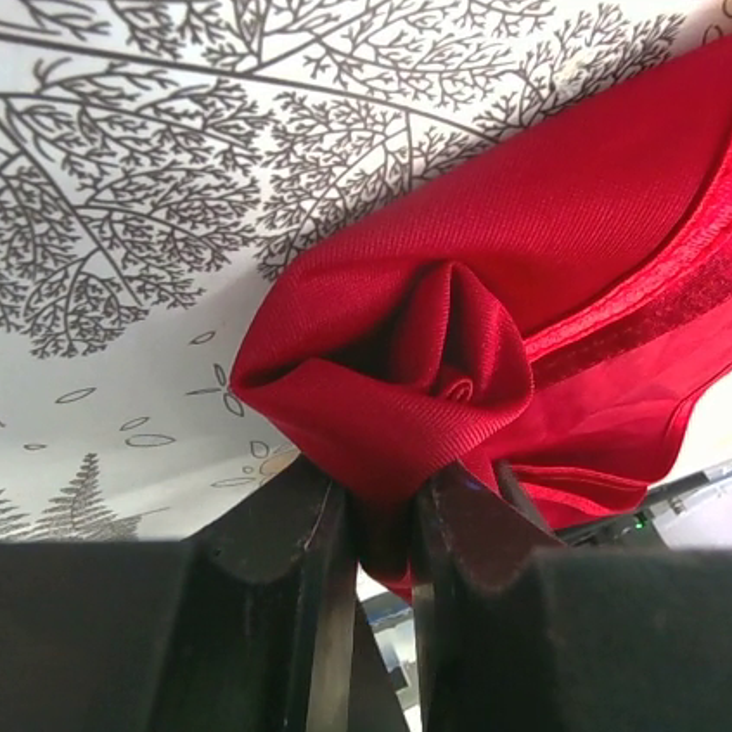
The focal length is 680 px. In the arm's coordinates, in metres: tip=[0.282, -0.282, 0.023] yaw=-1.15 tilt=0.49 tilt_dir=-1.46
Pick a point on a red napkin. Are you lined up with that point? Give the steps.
Red napkin: at (537, 312)
Where the gripper would land: (369, 399)
Gap right in the picture ≈ 0.030 m
Gap up in the picture ≈ 0.031 m
Picture right, in the arm's axes = (cos(yaw), sin(yaw)) = (cos(-1.15), sin(-1.15)) = (0.408, -0.913)
Picture up, in the arm's axes = (-sin(yaw), cos(yaw)) = (0.913, 0.408)
Move = gap right × picture right + gap up × picture up = 0.030 × (0.408, -0.913) + 0.031 × (0.913, 0.408) = (0.041, -0.015) m
Target = tip + move = (0.282, -0.282) + (0.041, -0.015) = (0.323, -0.297) m
Length of the move = √(0.041² + (-0.015)²) = 0.044 m
Lined up (within 0.02 m)? 0.044 ≥ 0.02, so no
